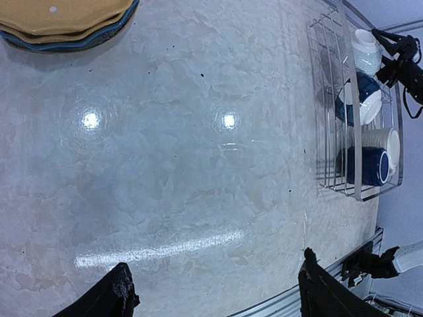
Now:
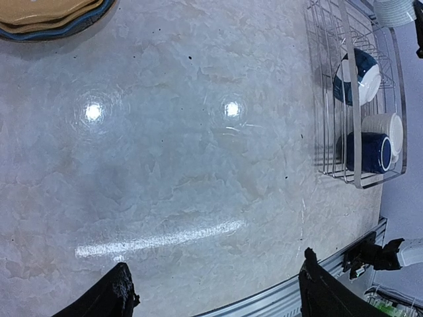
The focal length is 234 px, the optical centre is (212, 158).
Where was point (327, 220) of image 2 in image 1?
[327, 231]
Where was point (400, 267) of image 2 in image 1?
[398, 274]
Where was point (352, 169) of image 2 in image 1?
[352, 182]
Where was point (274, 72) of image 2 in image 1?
[280, 89]
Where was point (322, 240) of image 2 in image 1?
[322, 251]
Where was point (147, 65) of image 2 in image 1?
[161, 82]
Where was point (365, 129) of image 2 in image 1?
[364, 144]
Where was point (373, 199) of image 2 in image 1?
[370, 210]
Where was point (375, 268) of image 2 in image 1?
[372, 276]
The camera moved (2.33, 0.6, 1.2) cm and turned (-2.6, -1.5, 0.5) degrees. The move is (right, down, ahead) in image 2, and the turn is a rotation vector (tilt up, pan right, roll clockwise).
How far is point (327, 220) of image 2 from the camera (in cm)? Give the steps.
Same point in image 1: (327, 231)
Lens distortion: too large to triangulate
Estimated depth ≈ 47.1 cm
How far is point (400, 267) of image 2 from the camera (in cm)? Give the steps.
Same point in image 1: (398, 274)
Lens distortion: too large to triangulate
Estimated depth ≈ 42.2 cm
